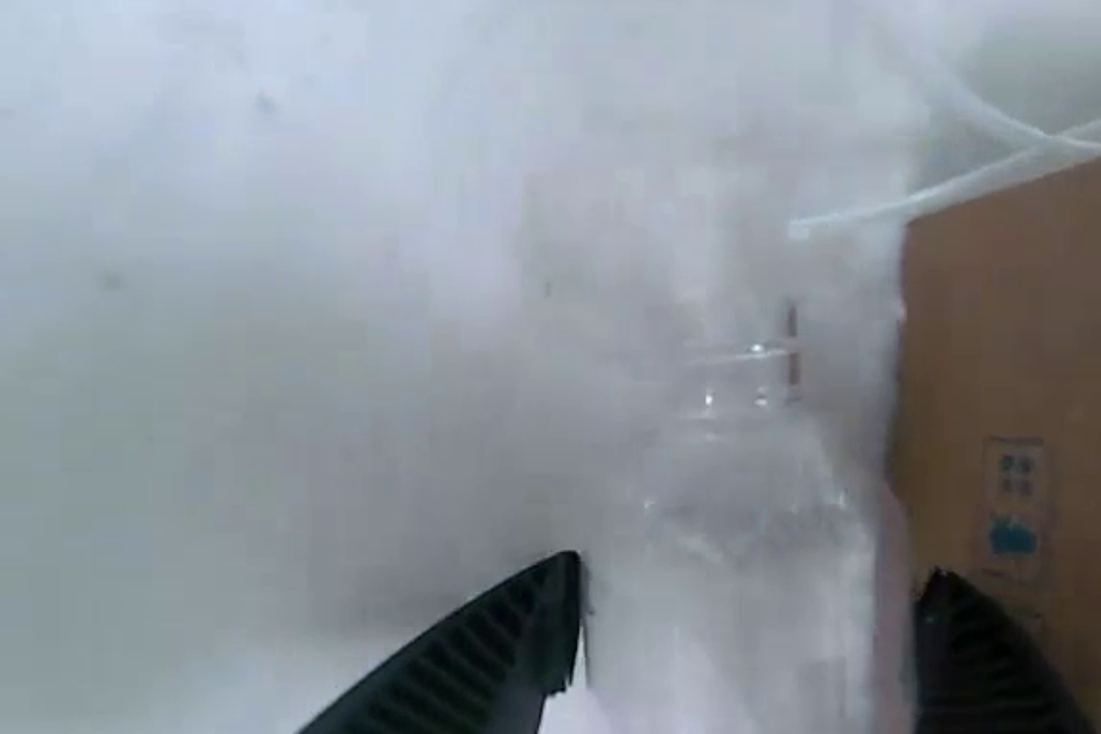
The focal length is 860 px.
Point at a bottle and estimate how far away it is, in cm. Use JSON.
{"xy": [731, 614], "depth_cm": 15.3}
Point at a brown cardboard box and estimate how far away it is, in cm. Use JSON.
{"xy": [1063, 428], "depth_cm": 12.1}
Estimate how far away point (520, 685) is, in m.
0.11
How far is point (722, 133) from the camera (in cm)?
14.5
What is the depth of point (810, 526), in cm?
15.4
